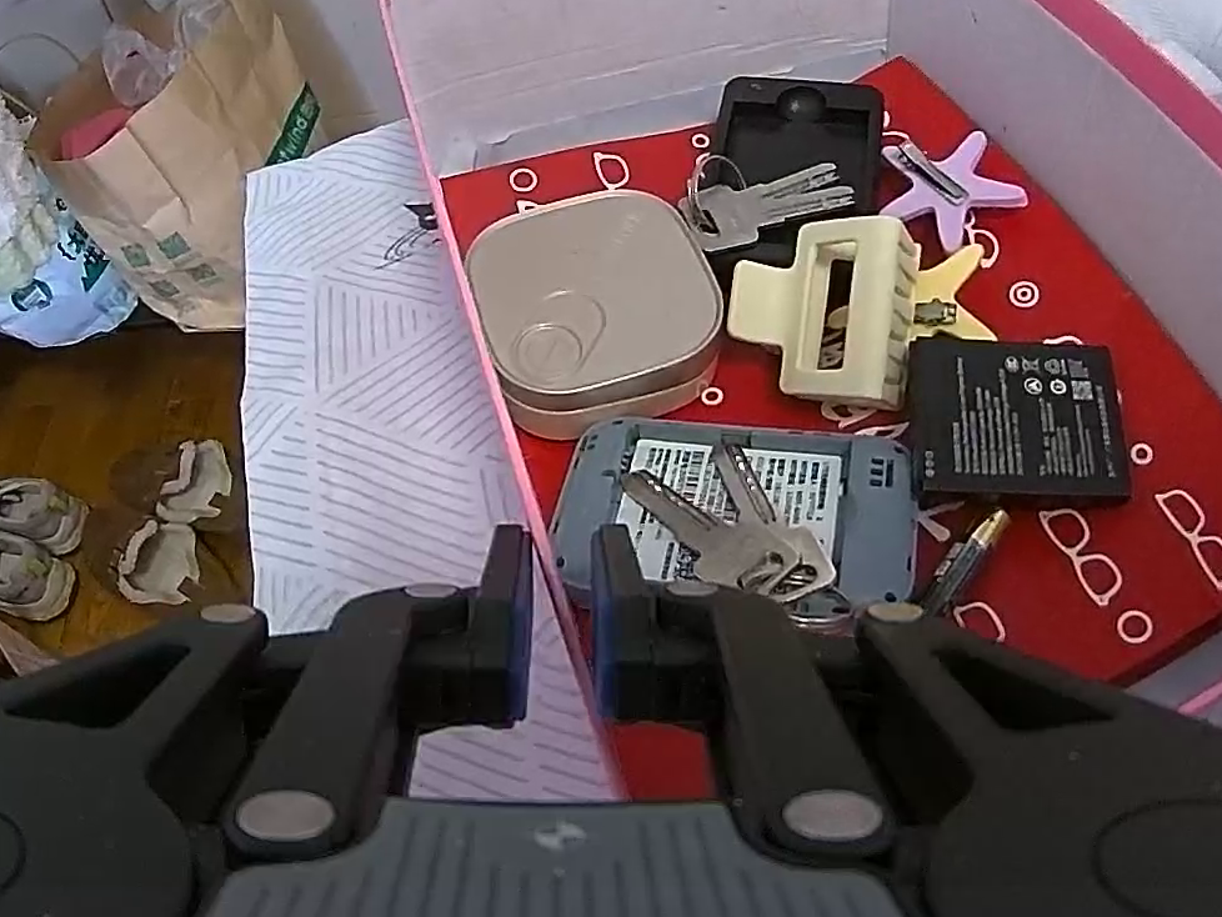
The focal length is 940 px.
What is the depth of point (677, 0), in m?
0.330
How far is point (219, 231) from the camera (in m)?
0.929
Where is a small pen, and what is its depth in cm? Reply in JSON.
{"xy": [962, 565], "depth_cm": 21.6}
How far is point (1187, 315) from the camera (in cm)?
23.4
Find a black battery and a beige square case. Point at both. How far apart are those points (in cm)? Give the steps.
Black battery: pixel (1025, 421), depth ≈ 23.4 cm
Beige square case: pixel (596, 327), depth ≈ 27.5 cm
Offset across the image ≈ 12.0 cm
Depth offset = 27.5 - 23.4 = 4.1 cm
Total distance = √(offset across the image² + depth offset²) = √(12.0² + 4.1²) = 12.7 cm
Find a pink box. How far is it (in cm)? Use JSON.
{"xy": [1126, 56], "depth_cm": 22.9}
